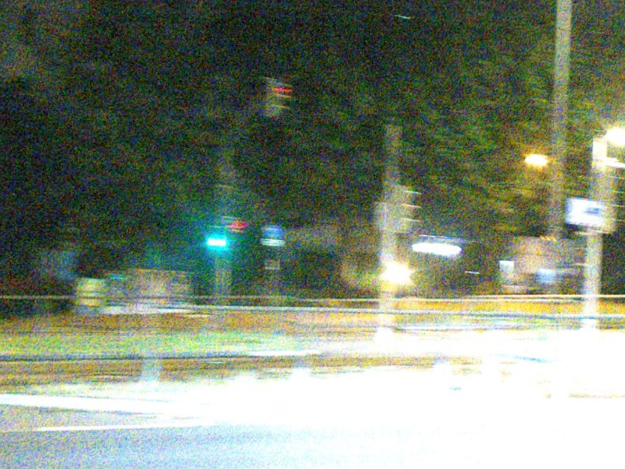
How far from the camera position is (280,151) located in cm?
4436

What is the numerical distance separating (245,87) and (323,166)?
3.95m

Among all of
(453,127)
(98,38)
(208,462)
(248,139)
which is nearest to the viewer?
(208,462)

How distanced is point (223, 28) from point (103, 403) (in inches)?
1366

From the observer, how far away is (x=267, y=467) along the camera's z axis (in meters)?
9.38

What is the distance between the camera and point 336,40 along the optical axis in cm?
4367

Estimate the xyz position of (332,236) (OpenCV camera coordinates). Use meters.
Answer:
(0.88, 0.09, 53.38)

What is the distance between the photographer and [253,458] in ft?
32.3

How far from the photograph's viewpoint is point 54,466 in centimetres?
934

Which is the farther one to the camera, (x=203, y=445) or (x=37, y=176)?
(x=37, y=176)

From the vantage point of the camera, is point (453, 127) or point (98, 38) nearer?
point (453, 127)

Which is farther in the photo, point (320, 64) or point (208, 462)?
point (320, 64)

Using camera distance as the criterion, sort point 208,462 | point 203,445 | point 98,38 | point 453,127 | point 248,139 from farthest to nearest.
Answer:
point 98,38 → point 248,139 → point 453,127 → point 203,445 → point 208,462

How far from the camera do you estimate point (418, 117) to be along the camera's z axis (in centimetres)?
4395

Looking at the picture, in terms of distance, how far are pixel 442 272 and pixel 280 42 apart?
533 inches

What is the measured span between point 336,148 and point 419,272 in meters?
10.8

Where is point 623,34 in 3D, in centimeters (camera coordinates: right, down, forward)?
(1117, -691, 4311)

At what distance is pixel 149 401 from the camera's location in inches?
502

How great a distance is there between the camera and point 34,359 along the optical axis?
20448mm

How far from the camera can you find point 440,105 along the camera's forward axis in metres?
43.3

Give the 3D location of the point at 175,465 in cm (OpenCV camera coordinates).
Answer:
(-104, 169, 945)

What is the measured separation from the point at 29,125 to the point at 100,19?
672 centimetres

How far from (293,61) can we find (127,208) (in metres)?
8.38
